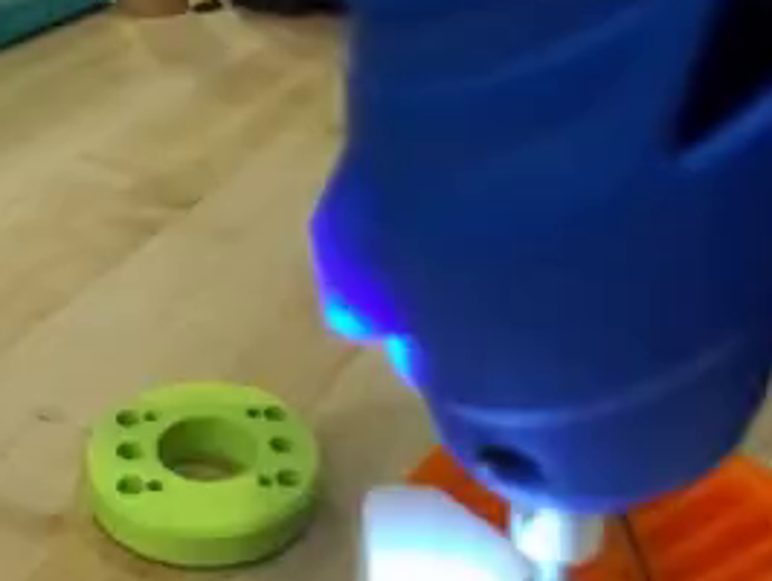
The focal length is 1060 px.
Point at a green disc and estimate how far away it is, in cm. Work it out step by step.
Pixel: (198, 451)
Opposite edges: (88, 474), (314, 474)
Apparent span = 314 − 88 = 226 px
Actual span ≈ 8.2 cm
Distance = focal length × actual span ÷ apparent span = 1060 × 8.2 ÷ 226 = 38.5 cm
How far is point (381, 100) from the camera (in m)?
0.109
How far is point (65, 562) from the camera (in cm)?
37.3
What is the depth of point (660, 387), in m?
0.113
